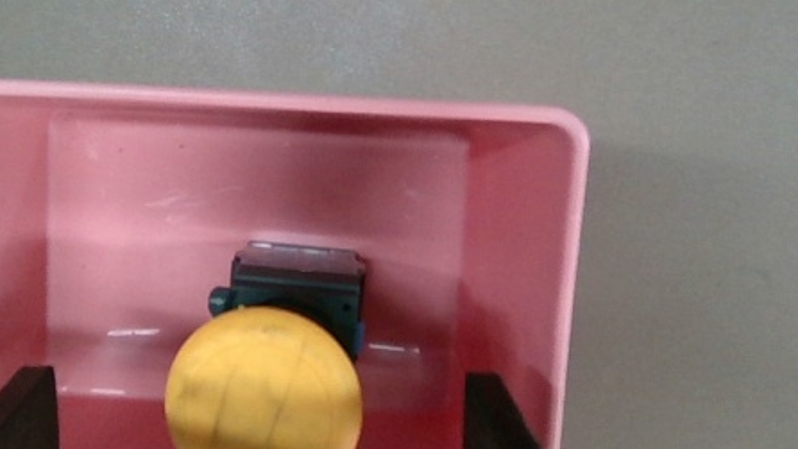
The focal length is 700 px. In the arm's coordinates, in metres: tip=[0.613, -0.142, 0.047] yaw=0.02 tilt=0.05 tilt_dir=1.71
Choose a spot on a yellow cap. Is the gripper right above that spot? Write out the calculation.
Yellow cap: pixel (262, 392)
Where the gripper would land: (266, 388)
Error right in the image ≈ 0.002 m
Error up in the image ≈ 0.014 m
Image right, in the arm's axes = (cos(yaw), sin(yaw)) = (cos(0.02), sin(0.02)) = (1.000, 0.020)
Image up, in the arm's axes = (-sin(yaw), cos(yaw)) = (-0.020, 1.000)
Move = error right · image right + error up · image up = 0.002 · (1.000, 0.020) + 0.014 · (-0.020, 1.000) = (0.002, 0.014) m
New position = tip + move = (0.613, -0.142) + (0.002, 0.014) = (0.615, -0.128) m
Distance to move = √(0.002² + 0.014²) = 0.014 m
Lined up (within 0.02 m)? 0.014 < 0.02, so yes
